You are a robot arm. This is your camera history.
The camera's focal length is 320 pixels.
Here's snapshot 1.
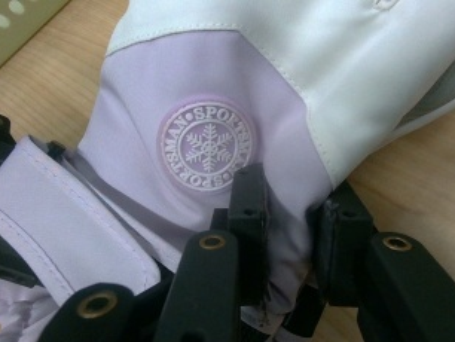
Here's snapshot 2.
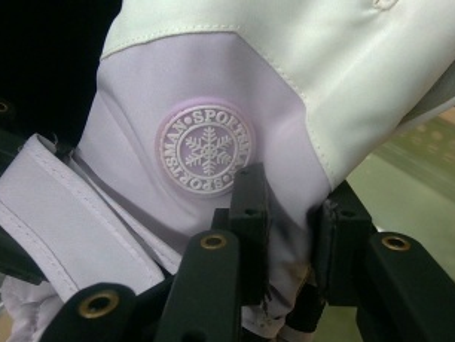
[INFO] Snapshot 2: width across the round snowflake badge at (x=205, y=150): 2 centimetres
